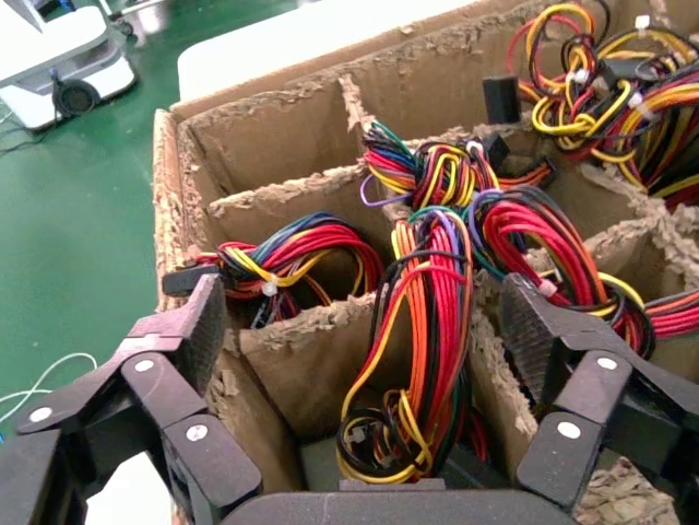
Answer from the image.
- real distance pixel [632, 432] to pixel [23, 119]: 294.3 cm.
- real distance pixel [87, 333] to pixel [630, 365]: 178.3 cm.
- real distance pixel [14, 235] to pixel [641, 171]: 235.9 cm.
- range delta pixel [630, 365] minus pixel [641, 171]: -13.1 cm.
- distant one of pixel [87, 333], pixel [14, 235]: Pixel [14, 235].
